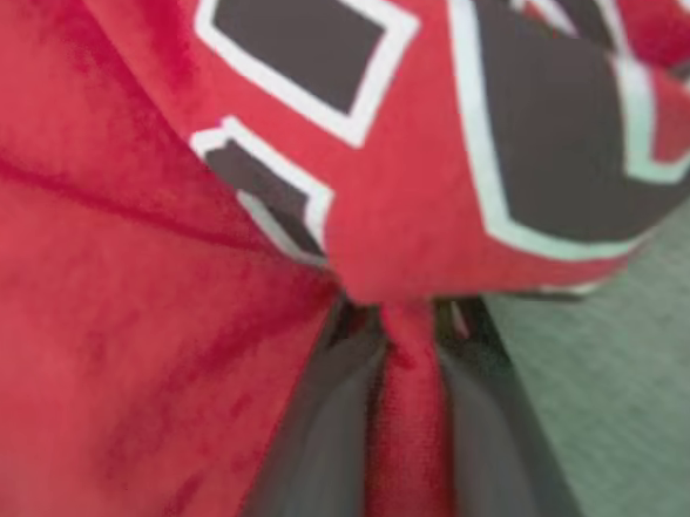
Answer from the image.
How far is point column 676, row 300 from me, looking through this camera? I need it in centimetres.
Close to 9.8cm.
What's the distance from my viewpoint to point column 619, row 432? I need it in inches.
Maybe 4.1in.
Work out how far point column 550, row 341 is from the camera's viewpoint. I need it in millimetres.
Looks like 103mm.
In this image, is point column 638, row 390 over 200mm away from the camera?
no
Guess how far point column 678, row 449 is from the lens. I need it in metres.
0.104m from the camera.
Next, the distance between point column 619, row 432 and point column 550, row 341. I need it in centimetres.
They're about 2.2cm apart.
